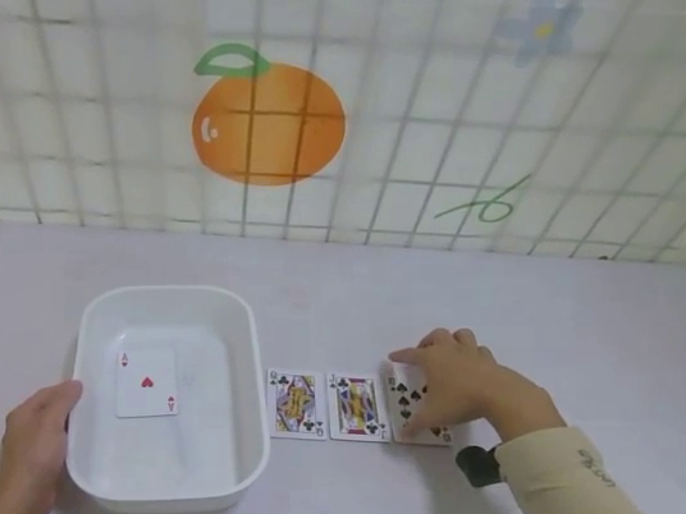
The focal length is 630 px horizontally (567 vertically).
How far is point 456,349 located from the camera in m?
0.576

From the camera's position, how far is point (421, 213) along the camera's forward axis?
0.775m

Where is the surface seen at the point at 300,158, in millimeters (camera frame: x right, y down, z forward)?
(-47, -117, 700)

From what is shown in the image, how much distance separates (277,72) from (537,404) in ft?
1.300

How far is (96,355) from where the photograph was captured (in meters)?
0.600

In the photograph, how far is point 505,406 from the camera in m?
0.493

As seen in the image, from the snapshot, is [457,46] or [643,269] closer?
[457,46]

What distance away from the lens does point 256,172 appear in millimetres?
715

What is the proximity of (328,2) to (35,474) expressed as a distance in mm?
491

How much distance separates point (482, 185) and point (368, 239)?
15.1 centimetres

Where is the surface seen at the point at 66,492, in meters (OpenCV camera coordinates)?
(-0.237, 0.225, 0.500)

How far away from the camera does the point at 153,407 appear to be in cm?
57.3

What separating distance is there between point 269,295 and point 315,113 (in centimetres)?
22.0

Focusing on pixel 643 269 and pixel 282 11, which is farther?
pixel 643 269

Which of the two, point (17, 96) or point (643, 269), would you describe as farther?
point (643, 269)

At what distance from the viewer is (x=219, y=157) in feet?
2.254

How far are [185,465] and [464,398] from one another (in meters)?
0.245

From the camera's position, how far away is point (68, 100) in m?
0.635

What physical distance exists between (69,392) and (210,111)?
335mm

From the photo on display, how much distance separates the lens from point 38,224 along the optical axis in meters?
0.759

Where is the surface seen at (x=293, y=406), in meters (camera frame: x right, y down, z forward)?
(-0.047, 0.160, 0.600)
